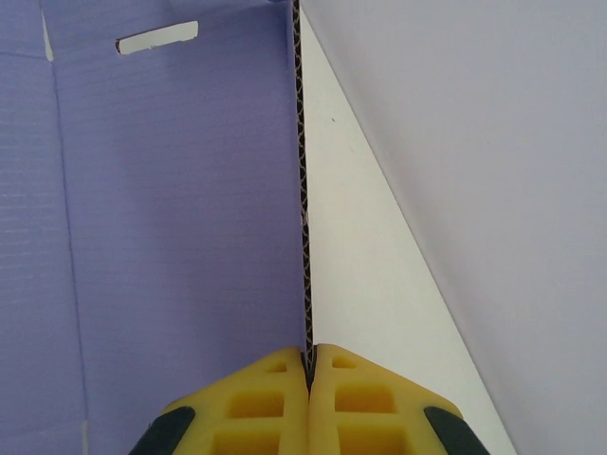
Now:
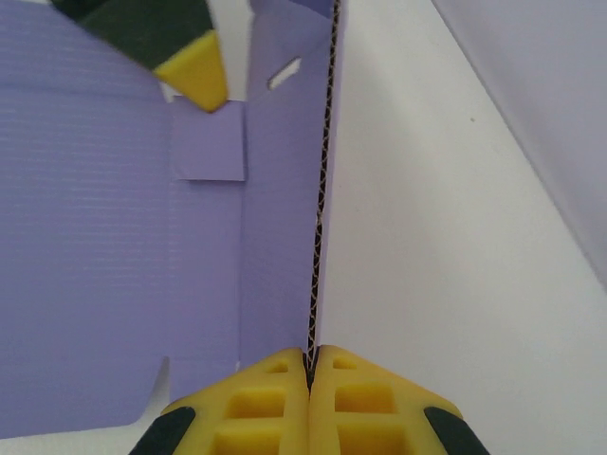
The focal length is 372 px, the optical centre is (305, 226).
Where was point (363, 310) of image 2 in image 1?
hidden
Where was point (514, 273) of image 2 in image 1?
[366, 265]
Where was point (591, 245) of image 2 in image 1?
[425, 240]
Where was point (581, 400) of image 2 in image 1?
[418, 378]
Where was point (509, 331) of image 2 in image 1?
[362, 320]
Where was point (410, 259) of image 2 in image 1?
hidden
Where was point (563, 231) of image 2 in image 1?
[405, 228]
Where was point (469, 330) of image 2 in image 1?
[328, 322]
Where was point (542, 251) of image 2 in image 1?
[388, 245]
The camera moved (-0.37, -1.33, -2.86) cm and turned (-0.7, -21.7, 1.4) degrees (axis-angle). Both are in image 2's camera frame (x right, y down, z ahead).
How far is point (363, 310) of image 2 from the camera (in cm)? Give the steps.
Same point in image 1: hidden, so can't triangulate
Depth by eye ≈ 29.7 cm
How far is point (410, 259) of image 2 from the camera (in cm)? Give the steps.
Same point in image 1: hidden, so can't triangulate
Depth by eye ≈ 32.9 cm
